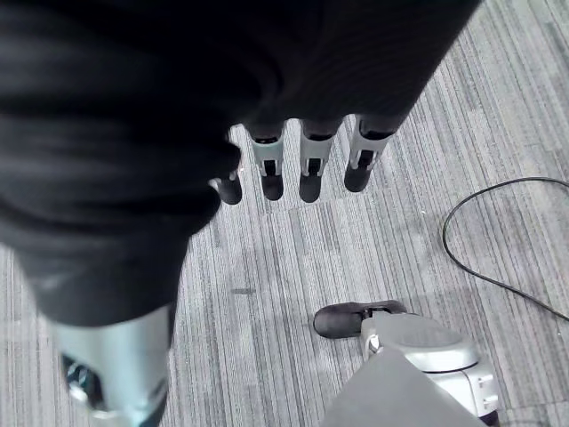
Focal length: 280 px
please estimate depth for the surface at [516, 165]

The camera is 56.5 cm from the surface at [516, 165].

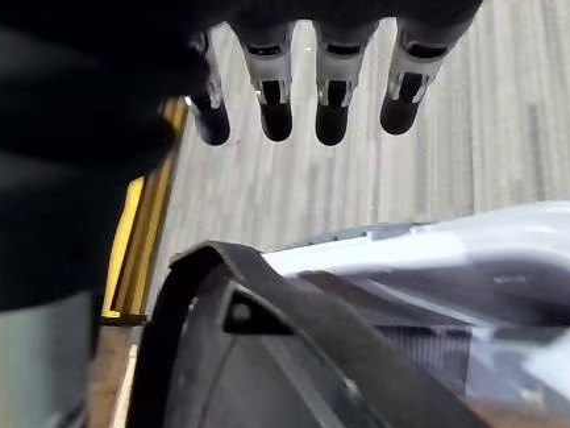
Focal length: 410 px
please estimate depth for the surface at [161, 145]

The camera is 7.9 cm from the surface at [161, 145].

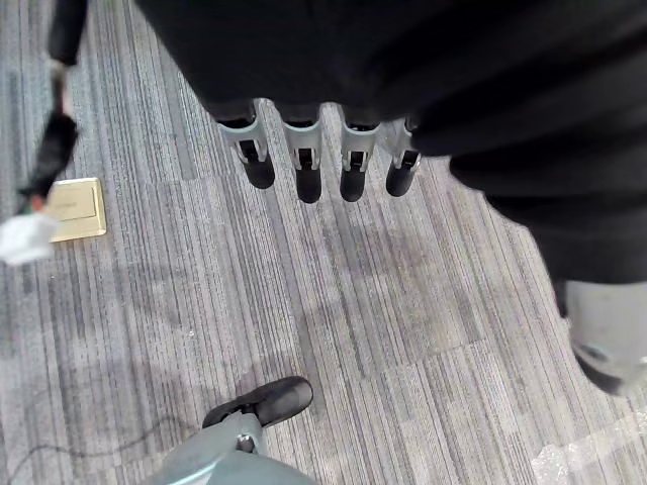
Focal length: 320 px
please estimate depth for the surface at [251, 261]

The camera is 61.5 cm from the surface at [251, 261].

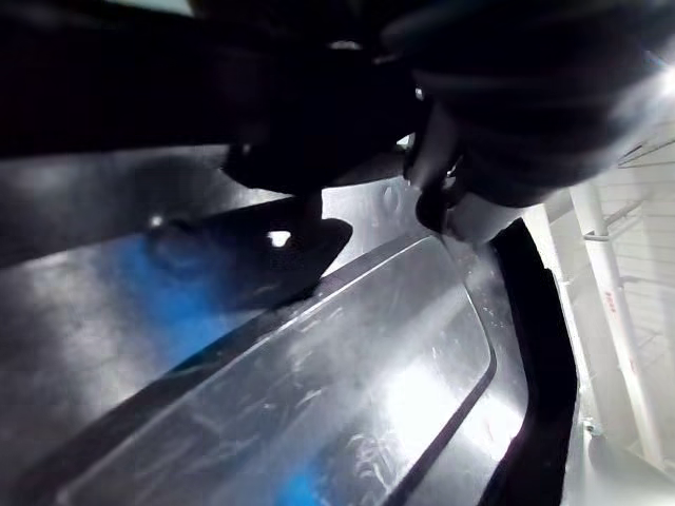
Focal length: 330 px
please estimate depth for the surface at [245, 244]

The camera is 9.3 cm from the surface at [245, 244].

